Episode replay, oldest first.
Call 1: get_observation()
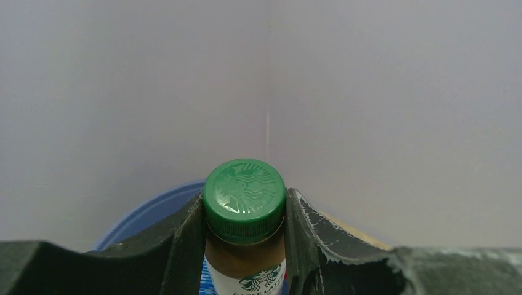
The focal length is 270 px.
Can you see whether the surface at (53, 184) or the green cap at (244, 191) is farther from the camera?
the surface at (53, 184)
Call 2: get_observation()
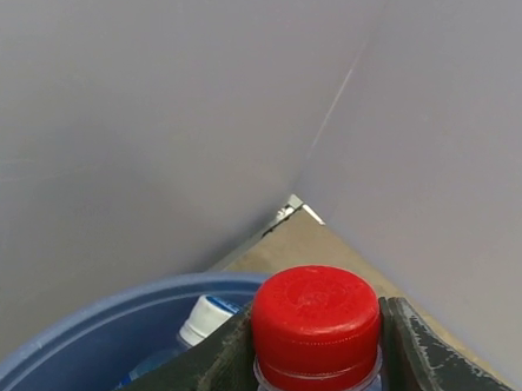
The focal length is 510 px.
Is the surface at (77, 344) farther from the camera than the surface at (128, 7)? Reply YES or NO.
NO
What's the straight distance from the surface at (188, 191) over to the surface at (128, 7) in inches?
roughly 8.2 inches
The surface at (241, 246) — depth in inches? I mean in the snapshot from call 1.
The depth is 4.8 inches.
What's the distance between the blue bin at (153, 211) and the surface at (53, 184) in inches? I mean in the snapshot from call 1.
That's roughly 4.5 inches.
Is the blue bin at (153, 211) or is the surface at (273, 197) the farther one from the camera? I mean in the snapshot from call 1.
That would be the blue bin at (153, 211).
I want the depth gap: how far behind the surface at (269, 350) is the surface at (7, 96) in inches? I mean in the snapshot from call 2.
5.8 inches behind.
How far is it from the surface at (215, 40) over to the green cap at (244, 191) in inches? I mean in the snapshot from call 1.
The distance is about 13.6 inches.
